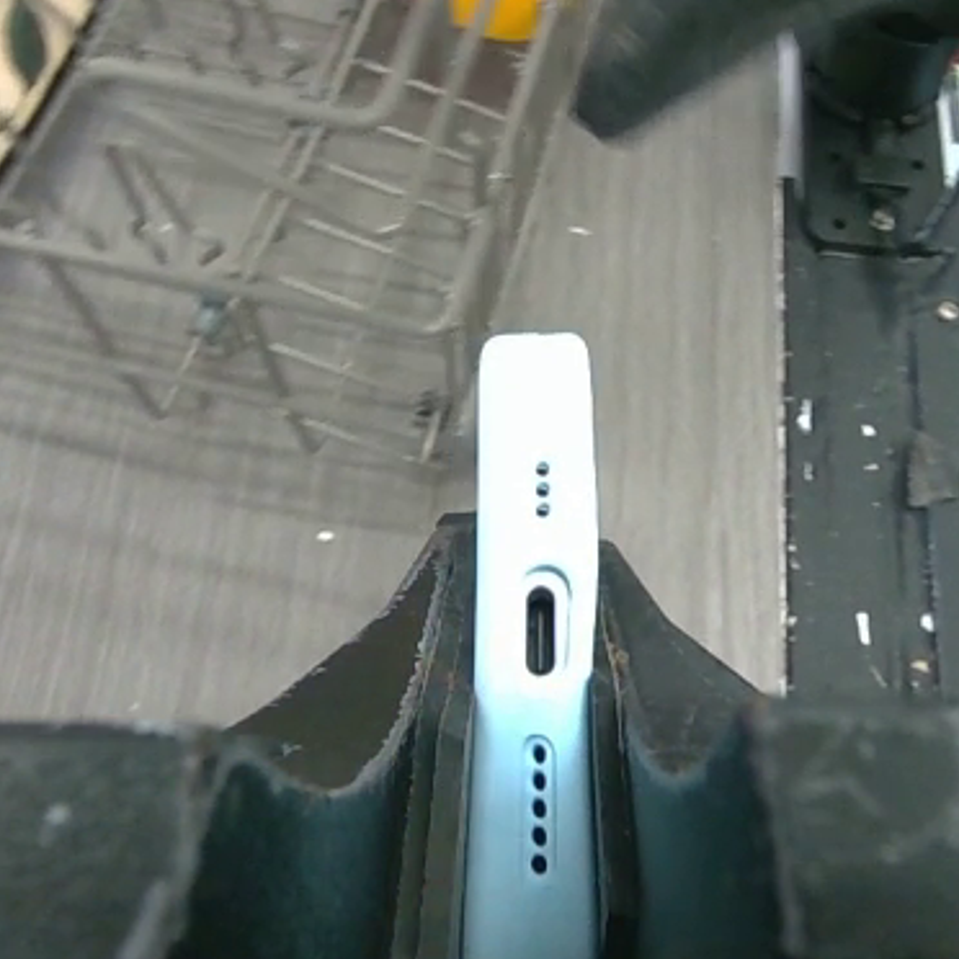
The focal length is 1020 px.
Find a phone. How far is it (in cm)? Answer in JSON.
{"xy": [532, 849], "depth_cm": 8.5}
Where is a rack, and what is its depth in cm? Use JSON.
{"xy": [264, 199], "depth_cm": 47.3}
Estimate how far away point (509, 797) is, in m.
0.087
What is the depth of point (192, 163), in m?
0.482
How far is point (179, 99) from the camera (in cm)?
49.3
